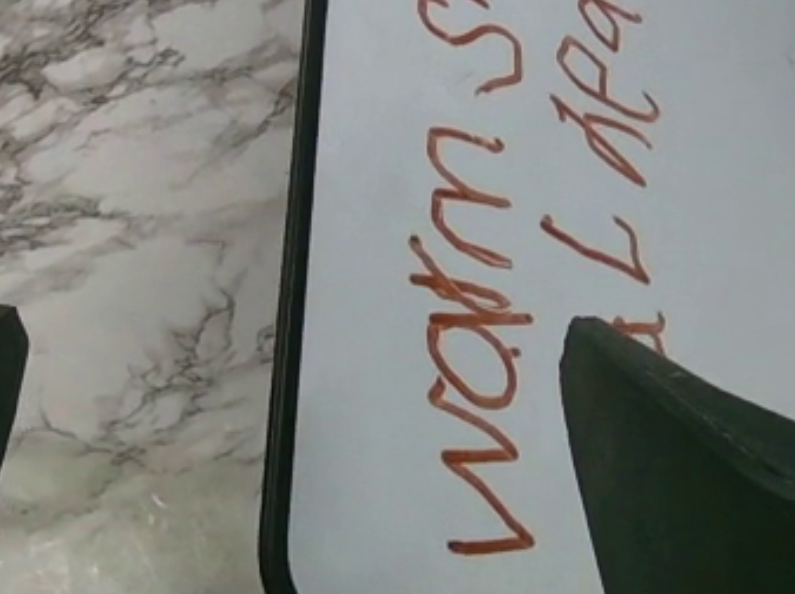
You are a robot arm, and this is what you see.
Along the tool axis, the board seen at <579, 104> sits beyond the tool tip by 15 cm.
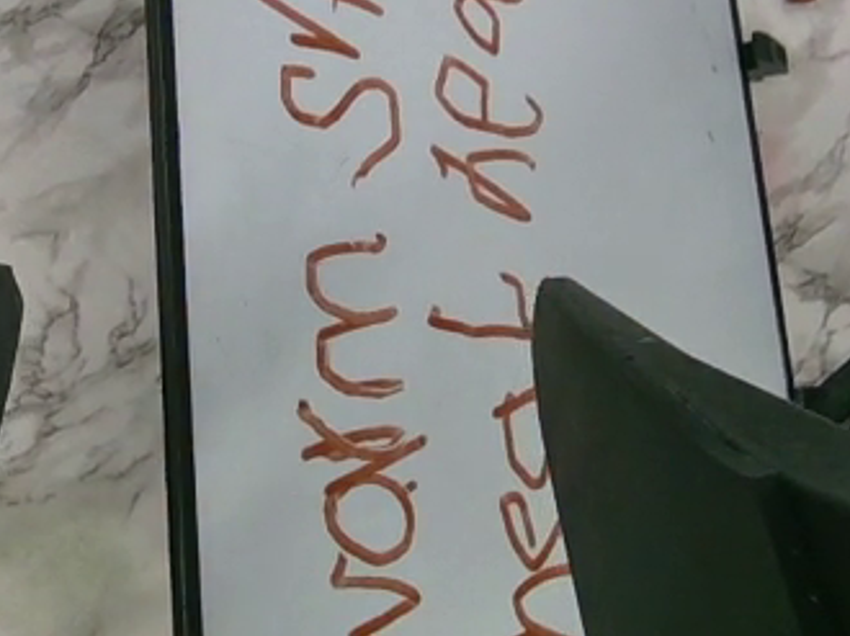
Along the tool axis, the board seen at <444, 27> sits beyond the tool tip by 16 cm.
